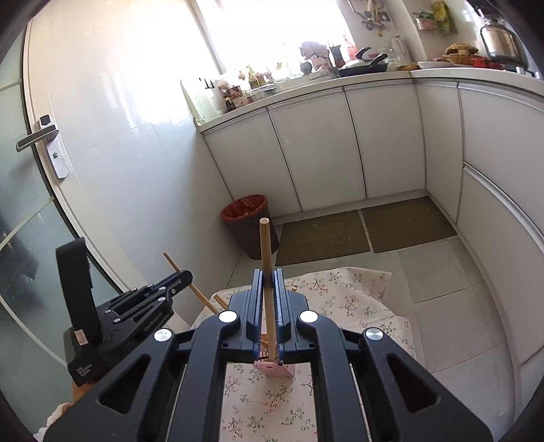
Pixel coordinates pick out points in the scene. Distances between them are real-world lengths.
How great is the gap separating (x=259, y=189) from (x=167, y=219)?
61.5 cm

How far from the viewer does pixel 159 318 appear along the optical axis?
15.0cm

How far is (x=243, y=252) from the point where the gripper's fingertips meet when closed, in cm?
118.1

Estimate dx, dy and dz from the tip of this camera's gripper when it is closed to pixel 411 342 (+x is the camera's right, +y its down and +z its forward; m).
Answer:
(0.334, 0.237, 0.216)

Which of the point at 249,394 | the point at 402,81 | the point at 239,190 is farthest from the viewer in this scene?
the point at 239,190

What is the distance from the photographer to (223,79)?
52.09 inches

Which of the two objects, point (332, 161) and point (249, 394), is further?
point (332, 161)

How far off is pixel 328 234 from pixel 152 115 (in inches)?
43.18

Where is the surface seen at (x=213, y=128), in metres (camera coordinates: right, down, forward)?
(-0.309, -0.540, 1.058)

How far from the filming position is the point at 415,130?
0.828m

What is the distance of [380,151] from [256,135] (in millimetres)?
675

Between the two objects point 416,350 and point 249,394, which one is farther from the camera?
point 416,350

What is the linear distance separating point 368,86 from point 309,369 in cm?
114.6

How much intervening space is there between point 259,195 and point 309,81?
2.981ft

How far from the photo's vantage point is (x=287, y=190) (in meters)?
1.216

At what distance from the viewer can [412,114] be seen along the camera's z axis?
2.566ft

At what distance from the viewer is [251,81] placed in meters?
1.344

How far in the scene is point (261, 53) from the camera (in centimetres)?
124.4

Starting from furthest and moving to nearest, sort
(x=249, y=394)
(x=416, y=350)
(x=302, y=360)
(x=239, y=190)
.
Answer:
(x=239, y=190), (x=416, y=350), (x=249, y=394), (x=302, y=360)

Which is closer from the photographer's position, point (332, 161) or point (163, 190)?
point (163, 190)

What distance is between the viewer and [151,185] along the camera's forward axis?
0.720 meters

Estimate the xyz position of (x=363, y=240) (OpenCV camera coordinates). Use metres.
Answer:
(0.494, 0.080, 1.011)

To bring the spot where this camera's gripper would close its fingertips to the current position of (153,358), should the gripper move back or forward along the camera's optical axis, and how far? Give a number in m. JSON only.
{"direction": "back", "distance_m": 0.083}

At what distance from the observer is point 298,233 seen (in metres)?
1.259

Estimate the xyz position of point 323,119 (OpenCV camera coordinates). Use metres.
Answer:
(0.275, -0.530, 0.931)

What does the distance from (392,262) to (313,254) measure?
0.412m

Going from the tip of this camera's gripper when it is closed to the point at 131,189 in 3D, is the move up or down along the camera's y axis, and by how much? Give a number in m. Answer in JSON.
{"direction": "up", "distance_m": 0.163}
